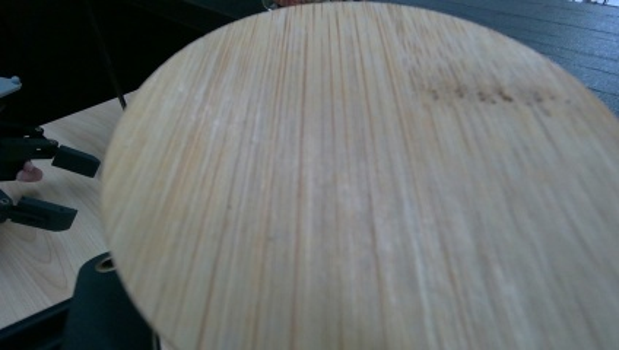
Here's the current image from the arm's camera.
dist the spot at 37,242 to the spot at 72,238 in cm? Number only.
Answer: 3.2
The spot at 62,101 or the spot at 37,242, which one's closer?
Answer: spot at 37,242
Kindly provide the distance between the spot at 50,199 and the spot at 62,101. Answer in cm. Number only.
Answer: 83.0
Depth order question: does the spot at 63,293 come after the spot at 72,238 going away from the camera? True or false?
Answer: False.
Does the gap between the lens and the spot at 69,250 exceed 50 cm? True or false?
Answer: False.
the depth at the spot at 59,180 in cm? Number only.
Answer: 38.0
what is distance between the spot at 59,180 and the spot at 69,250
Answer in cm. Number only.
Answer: 12.1
